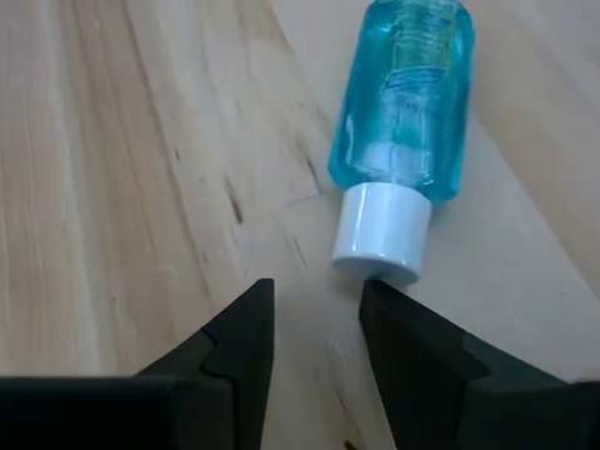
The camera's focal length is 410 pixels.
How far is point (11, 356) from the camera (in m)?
0.116
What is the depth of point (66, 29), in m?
0.163
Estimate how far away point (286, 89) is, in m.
0.139
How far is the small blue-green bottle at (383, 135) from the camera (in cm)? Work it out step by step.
True size ≈ 3.2 cm
Opposite edges: (337, 130), (462, 146)
Size in the image = √((462 - 337)² + (146 - 130)²) = 126 px
Depth = focal length × true size / size in the image = 410 × 3.2 / 126 = 10.4 cm
